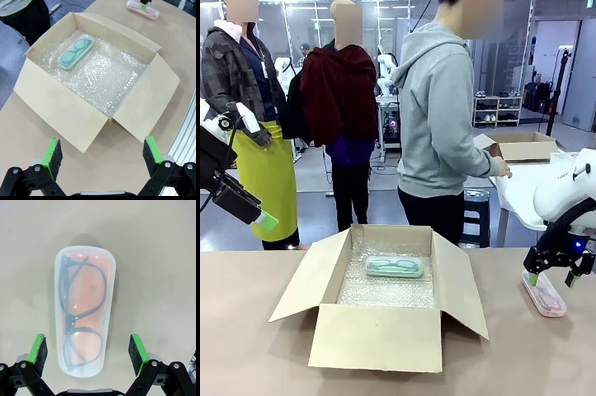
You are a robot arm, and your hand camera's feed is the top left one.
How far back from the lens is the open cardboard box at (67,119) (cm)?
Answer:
40.8
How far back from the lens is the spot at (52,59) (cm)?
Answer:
53.9
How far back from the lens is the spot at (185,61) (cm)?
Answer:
52.1
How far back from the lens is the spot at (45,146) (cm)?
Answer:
46.1
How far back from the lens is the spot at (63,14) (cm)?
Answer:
183.4
